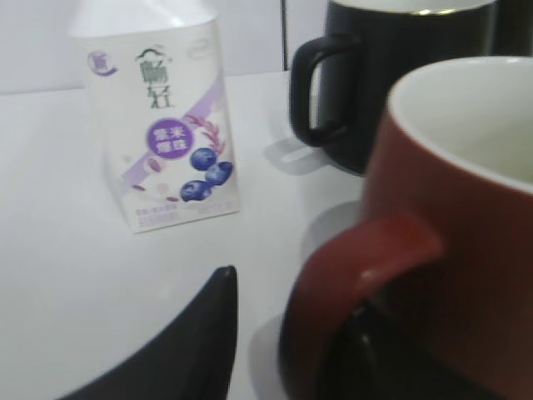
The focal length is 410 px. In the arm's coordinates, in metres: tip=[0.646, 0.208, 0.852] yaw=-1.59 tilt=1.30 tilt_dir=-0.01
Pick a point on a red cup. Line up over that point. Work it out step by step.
Red cup: pixel (441, 239)
Where the gripper would land: (277, 364)
Gap right in the image ≈ 0.039 m
Gap up in the image ≈ -0.005 m (measured in the arm's xy plane; from this camera angle, the point appears above the landing spot)
Image right, in the arm's axes = (cos(yaw), sin(yaw)) = (cos(-1.59), sin(-1.59)) = (-0.019, -1.000)
Image up, in the arm's axes = (-sin(yaw), cos(yaw)) = (1.000, -0.019)
Move = gap right × image right + gap up × image up = 0.039 × (-0.019, -1.000) + (-0.005) × (1.000, -0.019) = (-0.006, -0.039) m
New position = tip + move = (0.646, 0.208) + (-0.006, -0.039) = (0.640, 0.169) m
Distance to move = √((-0.006)² + (-0.039)²) = 0.039 m
Lined up before moving (within 0.02 m)? 0.039 ≥ 0.02, so no
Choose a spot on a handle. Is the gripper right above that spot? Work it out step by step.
Handle: pixel (378, 250)
Where the gripper would land: (277, 364)
Gap right in the image ≈ 0.024 m
Gap up in the image ≈ -0.008 m (measured in the arm's xy plane; from this camera angle, the point appears above the landing spot)
Image right, in the arm's axes = (cos(yaw), sin(yaw)) = (cos(-1.59), sin(-1.59)) = (-0.019, -1.000)
Image up, in the arm's axes = (-sin(yaw), cos(yaw)) = (1.000, -0.019)
Move = gap right × image right + gap up × image up = 0.024 × (-0.019, -1.000) + (-0.008) × (1.000, -0.019) = (-0.008, -0.024) m
New position = tip + move = (0.646, 0.208) + (-0.008, -0.024) = (0.638, 0.184) m
Distance to move = √((-0.008)² + (-0.024)²) = 0.025 m
Lined up (within 0.02 m)? 0.025 ≥ 0.02, so no
